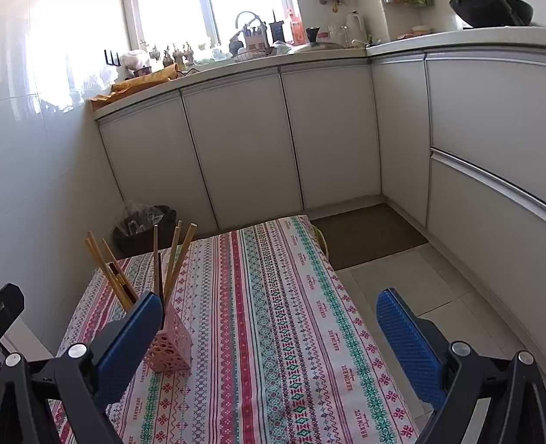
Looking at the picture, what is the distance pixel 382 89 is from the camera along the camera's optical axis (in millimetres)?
962

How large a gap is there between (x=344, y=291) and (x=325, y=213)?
0.848 metres

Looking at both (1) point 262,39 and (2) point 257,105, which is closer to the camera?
(2) point 257,105

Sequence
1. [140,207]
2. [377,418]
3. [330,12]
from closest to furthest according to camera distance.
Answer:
[377,418] < [140,207] < [330,12]

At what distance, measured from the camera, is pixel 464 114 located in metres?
0.560

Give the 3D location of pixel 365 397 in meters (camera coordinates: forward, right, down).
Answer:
(0.275, 0.118, 0.224)

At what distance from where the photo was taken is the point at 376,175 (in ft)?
4.017

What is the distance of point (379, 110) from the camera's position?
3.449 feet

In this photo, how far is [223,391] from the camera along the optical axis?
0.324m

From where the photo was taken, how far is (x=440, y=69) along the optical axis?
0.582 m

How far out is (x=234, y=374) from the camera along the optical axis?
35.0cm

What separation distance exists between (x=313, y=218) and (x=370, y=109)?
58.0 cm

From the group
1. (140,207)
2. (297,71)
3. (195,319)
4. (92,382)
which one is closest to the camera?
(92,382)

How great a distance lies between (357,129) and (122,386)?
1.214m

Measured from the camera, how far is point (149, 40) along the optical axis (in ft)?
4.372

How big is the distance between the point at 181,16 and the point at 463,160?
1766 millimetres

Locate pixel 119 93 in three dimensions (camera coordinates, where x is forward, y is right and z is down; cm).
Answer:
(89.4, -64.0, -53.8)

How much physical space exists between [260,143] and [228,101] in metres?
0.222

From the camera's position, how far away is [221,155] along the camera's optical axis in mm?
1086

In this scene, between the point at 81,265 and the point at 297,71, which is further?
the point at 297,71

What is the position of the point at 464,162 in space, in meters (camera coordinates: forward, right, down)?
(0.623, 0.559, -0.171)

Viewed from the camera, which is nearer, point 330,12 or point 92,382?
point 92,382

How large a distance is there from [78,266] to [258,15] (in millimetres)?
1571
